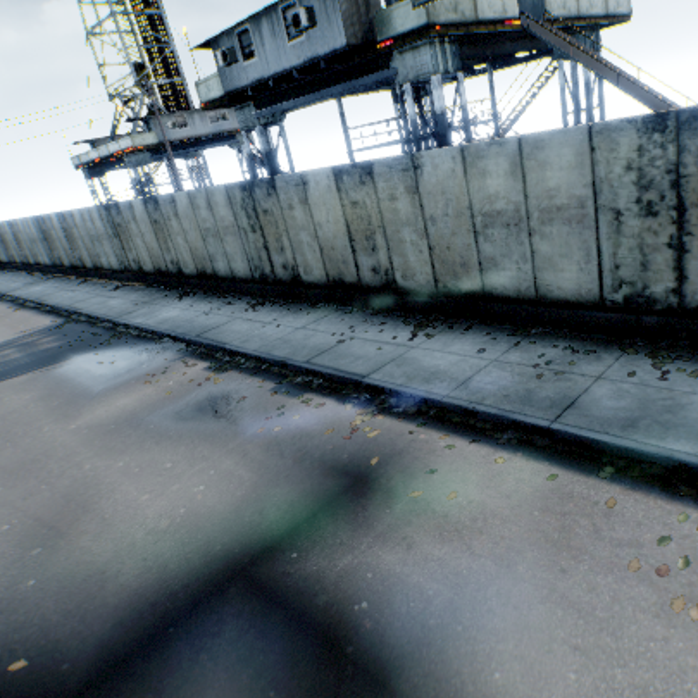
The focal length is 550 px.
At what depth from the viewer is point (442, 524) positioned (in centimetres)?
615

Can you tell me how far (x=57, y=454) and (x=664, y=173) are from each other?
11.1 m

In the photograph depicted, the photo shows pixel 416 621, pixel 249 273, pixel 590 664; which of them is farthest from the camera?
pixel 249 273

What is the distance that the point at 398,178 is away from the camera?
36.8 feet

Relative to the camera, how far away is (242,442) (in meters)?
9.15

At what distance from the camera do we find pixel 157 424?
34.8ft

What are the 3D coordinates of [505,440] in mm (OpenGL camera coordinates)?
(2152, -1235, -7341)

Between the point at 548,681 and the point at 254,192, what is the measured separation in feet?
44.8

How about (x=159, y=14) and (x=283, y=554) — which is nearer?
(x=283, y=554)

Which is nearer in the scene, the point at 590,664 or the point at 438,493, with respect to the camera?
the point at 590,664

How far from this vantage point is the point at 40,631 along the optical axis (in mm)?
6245

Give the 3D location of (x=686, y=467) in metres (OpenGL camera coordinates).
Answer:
(3.74, -1.31, -5.81)

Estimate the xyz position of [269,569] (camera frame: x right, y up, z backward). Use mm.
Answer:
(-844, -2428, -6203)

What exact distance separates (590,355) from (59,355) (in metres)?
14.9

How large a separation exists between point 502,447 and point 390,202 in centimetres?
637

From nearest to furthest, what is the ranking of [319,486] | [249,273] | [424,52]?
1. [319,486]
2. [424,52]
3. [249,273]

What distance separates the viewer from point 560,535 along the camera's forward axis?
18.2 feet

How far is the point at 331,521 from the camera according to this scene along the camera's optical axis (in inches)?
264

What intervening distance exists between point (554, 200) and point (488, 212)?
4.40 ft

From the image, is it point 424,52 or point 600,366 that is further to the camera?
point 424,52

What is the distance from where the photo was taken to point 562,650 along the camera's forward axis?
4.41 m

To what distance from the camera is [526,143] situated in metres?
8.84

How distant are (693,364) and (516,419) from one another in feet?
9.08
